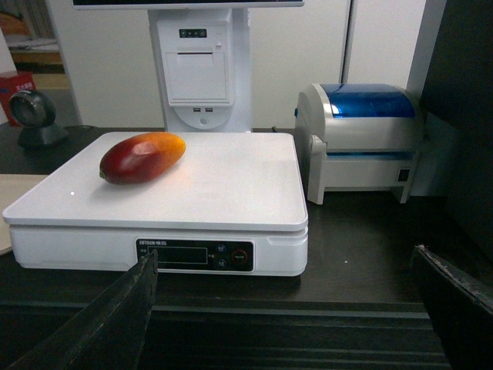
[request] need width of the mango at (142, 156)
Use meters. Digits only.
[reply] 0.058
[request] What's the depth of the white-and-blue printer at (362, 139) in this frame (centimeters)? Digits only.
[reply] 46.7
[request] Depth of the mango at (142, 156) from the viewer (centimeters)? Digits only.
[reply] 37.9
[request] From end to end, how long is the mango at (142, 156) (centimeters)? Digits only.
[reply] 11.5
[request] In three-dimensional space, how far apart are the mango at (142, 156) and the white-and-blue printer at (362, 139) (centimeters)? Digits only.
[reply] 31.3
